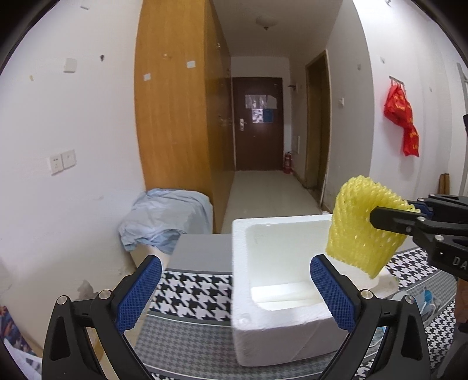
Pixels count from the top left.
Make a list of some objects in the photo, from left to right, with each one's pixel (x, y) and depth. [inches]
1. light blue cloth: [158, 219]; 42.0 in
2. wooden cabinet: [182, 81]; 40.5 in
3. brown door: [259, 132]; 138.3 in
4. white foam box: [279, 315]; 4.9 in
5. red fire extinguisher: [287, 162]; 139.3 in
6. brown door: [318, 92]; 82.5 in

